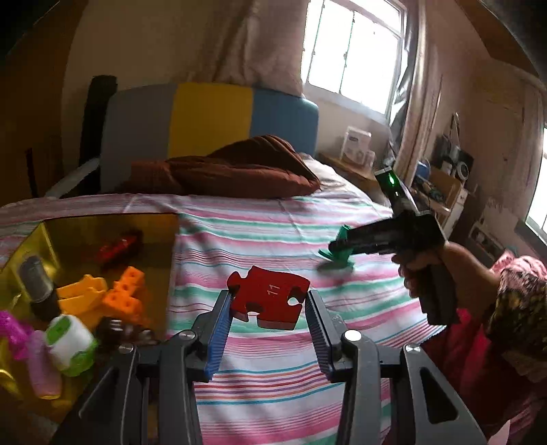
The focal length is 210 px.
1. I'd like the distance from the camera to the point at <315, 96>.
116.9 centimetres
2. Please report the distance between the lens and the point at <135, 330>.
13.7 centimetres
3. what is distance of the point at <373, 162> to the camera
147.1 centimetres
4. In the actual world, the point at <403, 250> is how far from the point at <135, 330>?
30.1 centimetres
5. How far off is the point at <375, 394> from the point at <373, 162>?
177.2 centimetres
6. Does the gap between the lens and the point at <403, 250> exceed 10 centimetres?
yes
